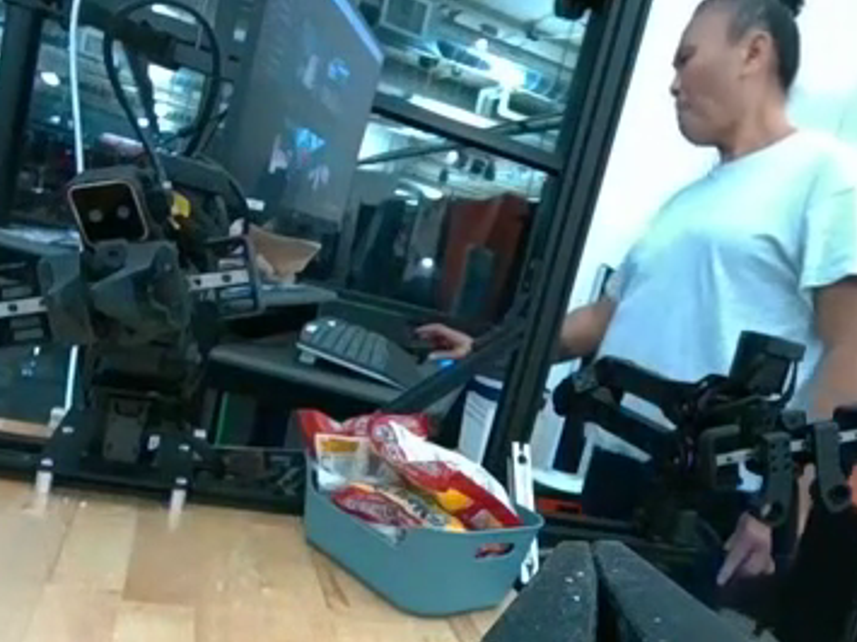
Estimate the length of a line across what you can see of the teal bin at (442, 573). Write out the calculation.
Real size ≈ 18.5 cm
Edges: (312, 544), (521, 568)
Size in the image = √((521 - 312)² + (568 - 544)²) = 210 px
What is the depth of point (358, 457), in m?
0.691
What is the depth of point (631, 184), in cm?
322.2
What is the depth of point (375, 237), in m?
3.570
